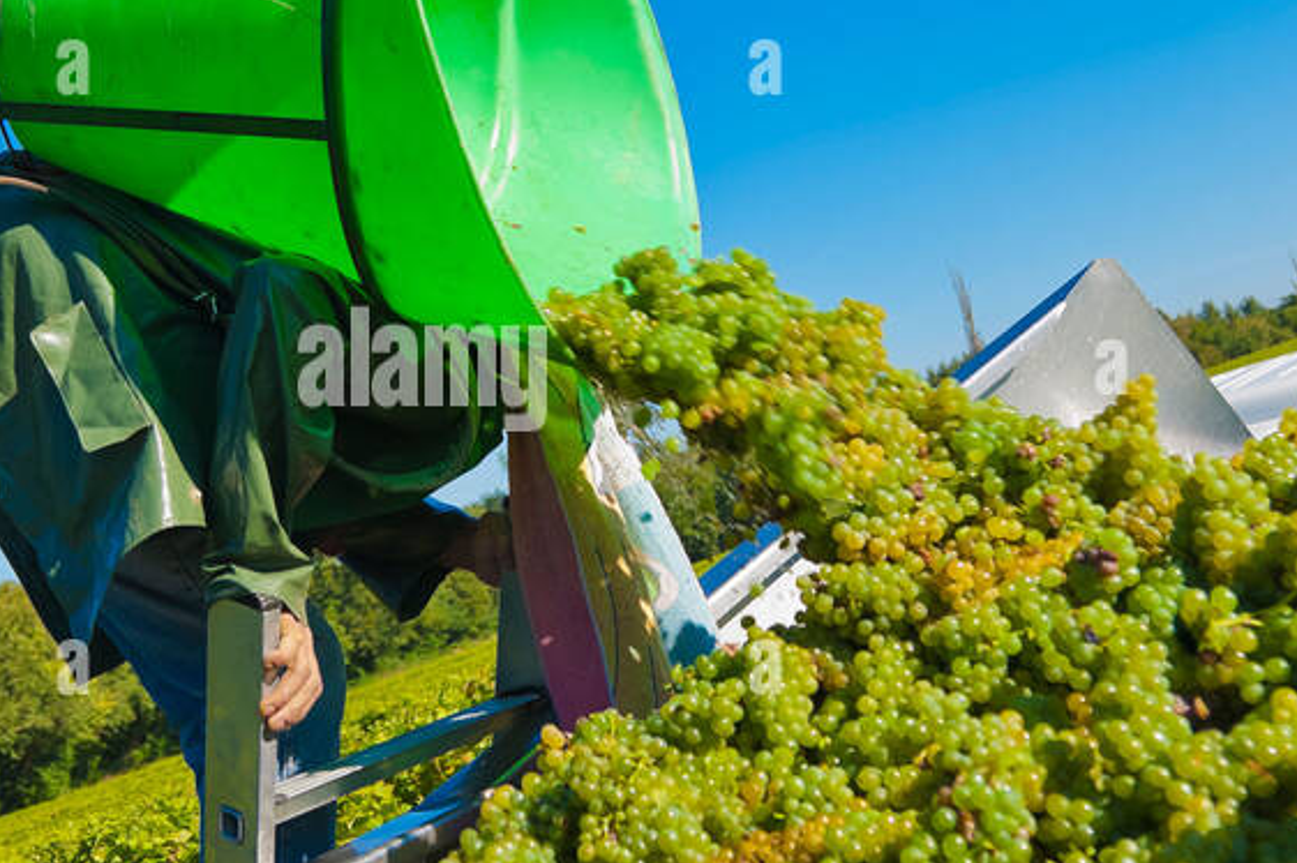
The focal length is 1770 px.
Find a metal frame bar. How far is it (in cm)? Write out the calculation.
Position in the image: (255, 751)
Endpoints: (204, 790), (538, 658)
Apparent size = √((538 − 204)² + (790 − 658)²) = 359 px
True size ≈ 31.3 cm
Depth = focal length × true size ÷ apparent size = 1770 × 31.3 ÷ 359 = 154.3 cm
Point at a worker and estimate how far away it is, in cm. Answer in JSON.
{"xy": [169, 444], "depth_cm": 162.9}
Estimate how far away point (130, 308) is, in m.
1.668
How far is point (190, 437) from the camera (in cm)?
166.7
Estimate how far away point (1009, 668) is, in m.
1.182
